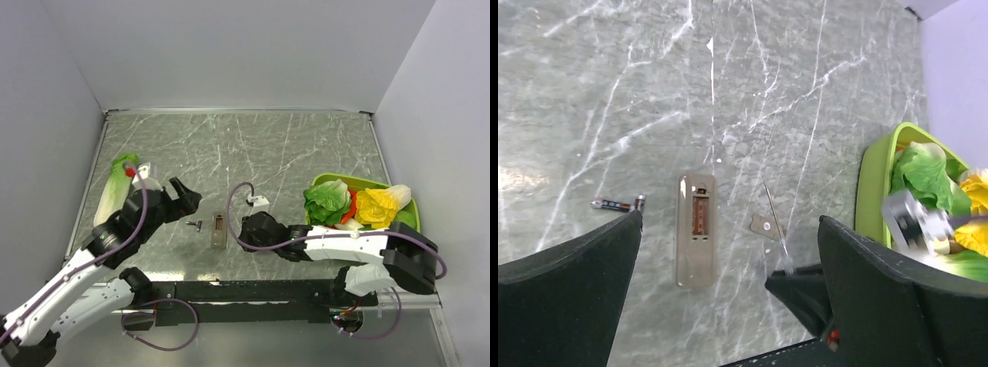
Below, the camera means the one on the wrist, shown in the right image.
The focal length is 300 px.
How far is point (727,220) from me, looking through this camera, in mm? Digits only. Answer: 394
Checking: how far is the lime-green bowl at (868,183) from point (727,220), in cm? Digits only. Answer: 26.8
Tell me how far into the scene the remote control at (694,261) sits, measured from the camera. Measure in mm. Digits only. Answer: 340
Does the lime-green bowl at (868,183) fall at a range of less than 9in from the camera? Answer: no
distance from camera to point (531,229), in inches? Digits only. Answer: 11.0
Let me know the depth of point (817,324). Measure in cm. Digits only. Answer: 30.4
